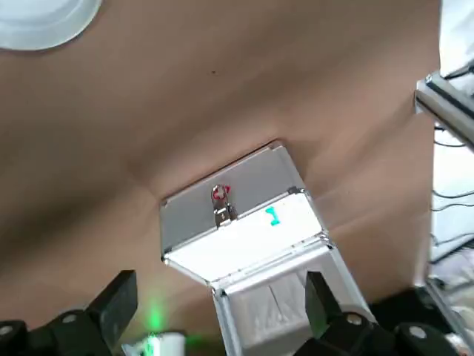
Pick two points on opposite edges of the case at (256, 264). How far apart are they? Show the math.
Physical span ≈ 24.8 cm
Opposite edges: (210, 289), (325, 229)
Apparent span = √((325 − 210)² + (289 − 229)²) = 130 px
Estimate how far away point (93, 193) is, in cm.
47.5
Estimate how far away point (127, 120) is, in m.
0.394
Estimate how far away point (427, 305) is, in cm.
131.5
